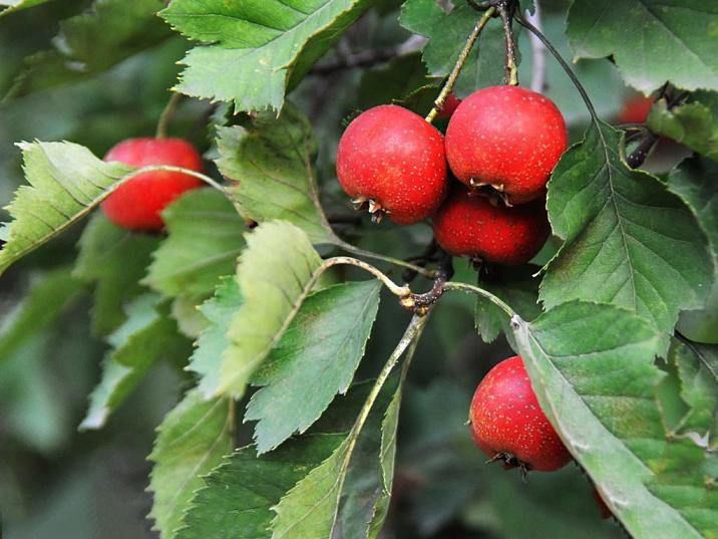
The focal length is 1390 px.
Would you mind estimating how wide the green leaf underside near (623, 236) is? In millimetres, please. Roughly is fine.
33 mm
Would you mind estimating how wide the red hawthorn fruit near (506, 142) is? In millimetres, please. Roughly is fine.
23 mm
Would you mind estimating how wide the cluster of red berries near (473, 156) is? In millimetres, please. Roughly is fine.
41 mm
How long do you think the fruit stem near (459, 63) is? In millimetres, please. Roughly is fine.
27 mm
